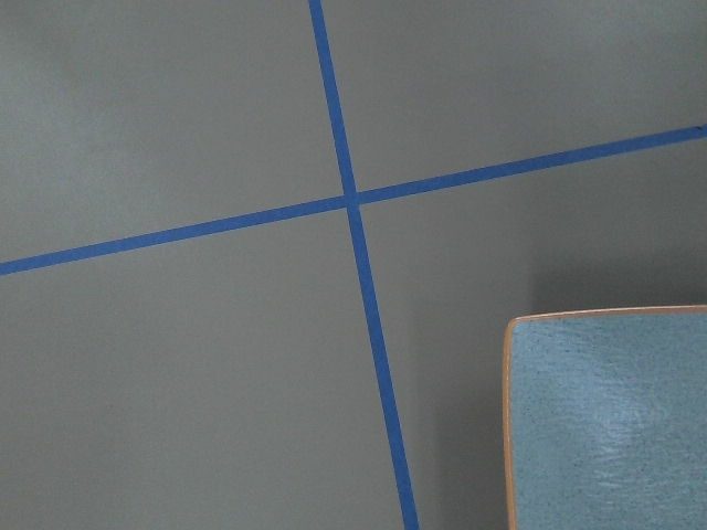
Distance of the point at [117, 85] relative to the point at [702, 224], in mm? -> About 474 millimetres apart.
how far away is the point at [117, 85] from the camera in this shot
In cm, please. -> Estimated at 43 centimetres.
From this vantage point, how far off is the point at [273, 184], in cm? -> Maybe 41 centimetres.
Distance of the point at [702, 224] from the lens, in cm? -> 38 centimetres.
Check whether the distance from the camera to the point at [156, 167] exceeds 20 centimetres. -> yes
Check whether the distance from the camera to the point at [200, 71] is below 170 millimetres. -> no
